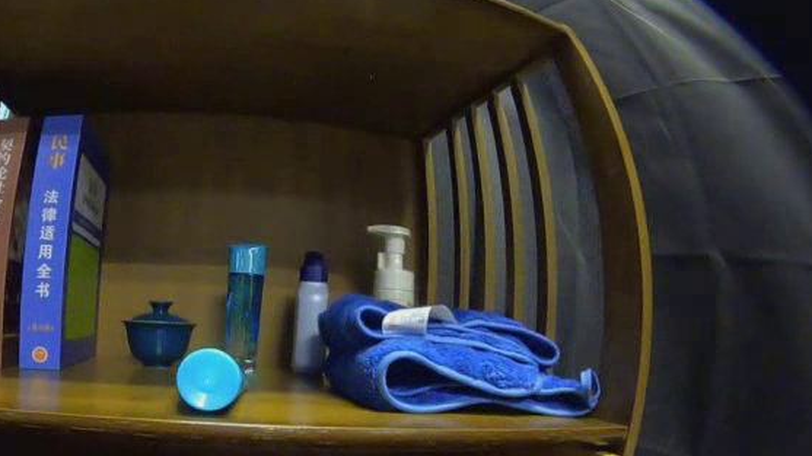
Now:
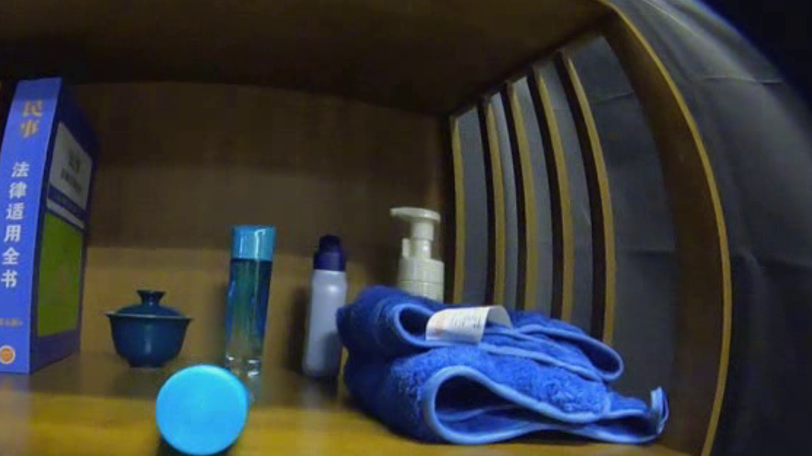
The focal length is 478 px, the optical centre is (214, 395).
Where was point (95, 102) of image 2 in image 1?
[108, 134]
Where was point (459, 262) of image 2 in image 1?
[432, 272]
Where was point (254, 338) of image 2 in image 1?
[249, 341]
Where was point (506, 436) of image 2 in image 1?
[450, 407]
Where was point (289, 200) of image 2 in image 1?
[280, 220]
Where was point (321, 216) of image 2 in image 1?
[308, 233]
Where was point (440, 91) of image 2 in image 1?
[414, 116]
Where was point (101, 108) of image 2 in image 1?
[113, 139]
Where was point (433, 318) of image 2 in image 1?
[388, 316]
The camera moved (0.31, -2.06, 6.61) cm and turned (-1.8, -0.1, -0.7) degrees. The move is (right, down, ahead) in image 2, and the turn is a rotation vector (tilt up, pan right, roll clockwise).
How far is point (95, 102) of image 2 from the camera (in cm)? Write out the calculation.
Match in image 1: (108, 134)
Lens distortion: too large to triangulate
Depth by eye: about 43.0 cm
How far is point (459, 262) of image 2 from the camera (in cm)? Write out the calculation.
Match in image 1: (432, 272)
Lens distortion: too large to triangulate
Depth by eye: about 44.0 cm
